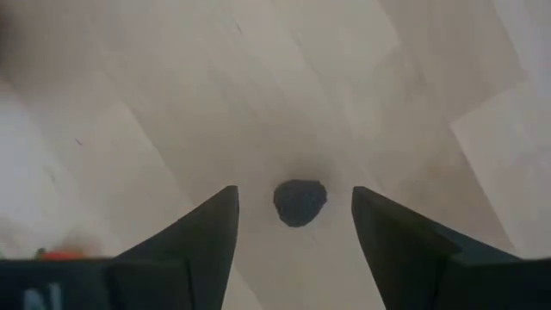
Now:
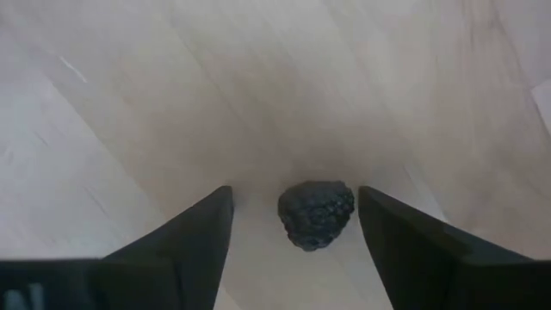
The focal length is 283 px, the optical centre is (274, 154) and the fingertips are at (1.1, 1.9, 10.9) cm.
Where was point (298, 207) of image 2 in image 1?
[287, 198]
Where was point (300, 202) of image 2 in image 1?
[288, 194]
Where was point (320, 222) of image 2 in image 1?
[302, 208]
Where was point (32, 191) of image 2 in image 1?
[103, 184]
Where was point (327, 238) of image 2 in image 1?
[307, 219]
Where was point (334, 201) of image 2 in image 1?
[312, 194]
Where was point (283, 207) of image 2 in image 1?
[276, 197]
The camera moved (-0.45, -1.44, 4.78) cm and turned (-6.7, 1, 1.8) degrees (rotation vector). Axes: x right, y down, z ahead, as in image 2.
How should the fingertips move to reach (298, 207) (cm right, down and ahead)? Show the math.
In image 1: (287, 198)
Lens distortion: small
With the camera's turn undone = (287, 198) rotated by (6.7, -1, -1.8) degrees = (283, 164)
Shift in y = 164 − 207 = -43 px
Pixels from centre = 164 − 154 = 10 px
Depth = (focal length × move down − pixels from centre × move ahead) / shift = (283 × (-1.44) − 10 × 4.78) / (-43) = (-407.52 − 47.8) / (-43) = -455.32 / (-43) = 10.6 cm
Right of the camera = (x − centre x) × depth / focal length = (298 − 274) × 10.6 / 283 = 0.9 cm
Down from the camera = (y − centre y) × depth / focal length = (207 − 154) × 10.6 / 283 = 2.0 cm
Offset = (right, down, depth) − fingertips = (0.9, 2.0, 10.6) − (1.1, 1.9, 10.9) = (-0.2, 0.1, -0.3) cm
Is that point where the fingertips would close? yes
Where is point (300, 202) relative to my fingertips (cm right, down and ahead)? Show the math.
In image 1: (288, 194)
Lens distortion: small
With the camera's turn undone = (288, 194) rotated by (6.7, -1, -1.8) degrees = (284, 160)
Shift in y = 160 − 202 = -42 px
Pixels from centre = 160 − 154 = 6 px
Depth = (focal length × move down − pixels from centre × move ahead) / shift = (283 × (-1.44) − 6 × 4.78) / (-42) = (-407.52 − 28.68) / (-42) = -436.2 / (-42) = 10.4 cm
Right of the camera = (x − centre x) × depth / focal length = (300 − 274) × 10.4 / 283 = 1.0 cm
Down from the camera = (y − centre y) × depth / focal length = (202 − 154) × 10.4 / 283 = 1.8 cm
Offset = (right, down, depth) − fingertips = (1.0, 1.8, 10.4) − (1.1, 1.9, 10.9) = (-0.1, -0.1, -0.5) cm
Is that point where the fingertips would close? yes
